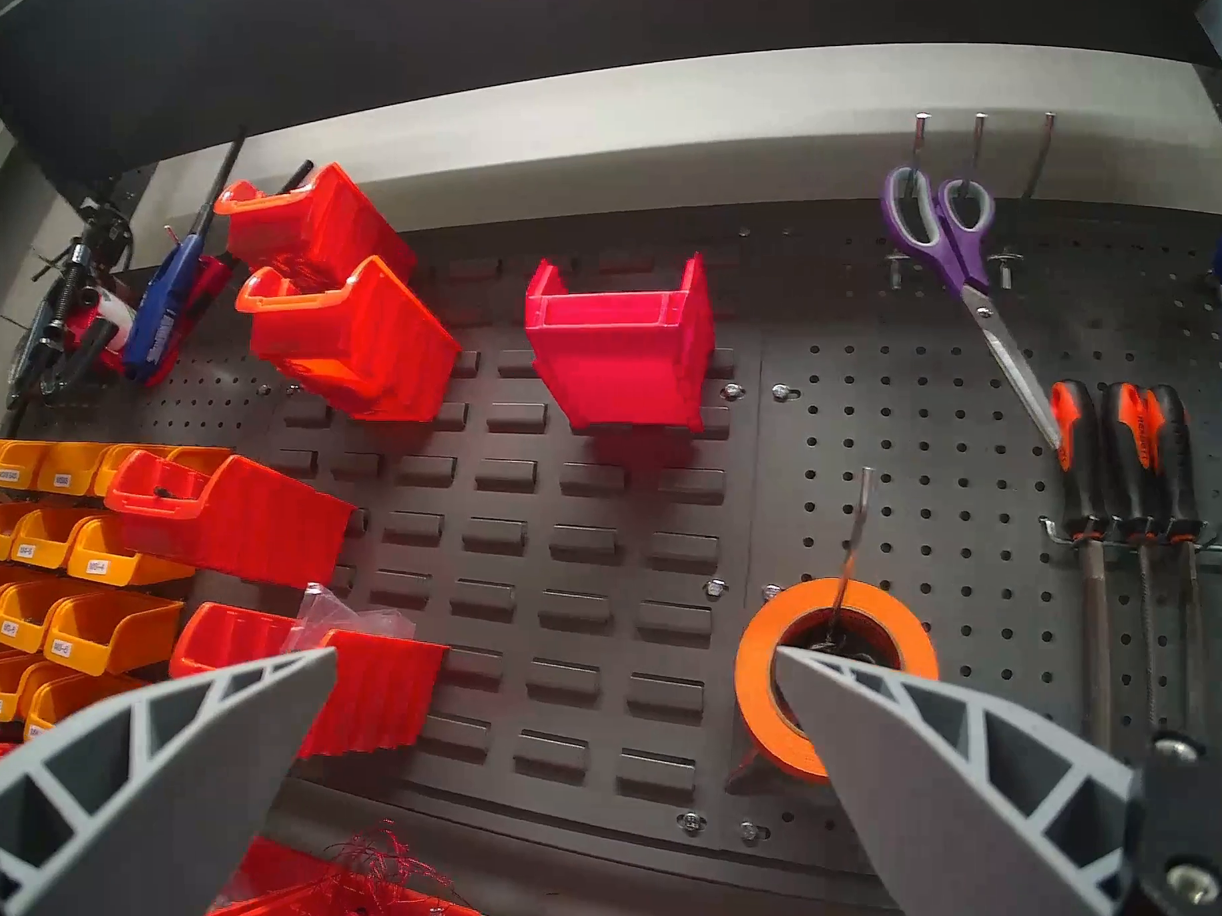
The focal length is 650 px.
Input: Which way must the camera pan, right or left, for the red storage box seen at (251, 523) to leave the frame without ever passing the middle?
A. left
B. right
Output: B
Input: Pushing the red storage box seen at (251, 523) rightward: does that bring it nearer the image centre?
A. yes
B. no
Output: A
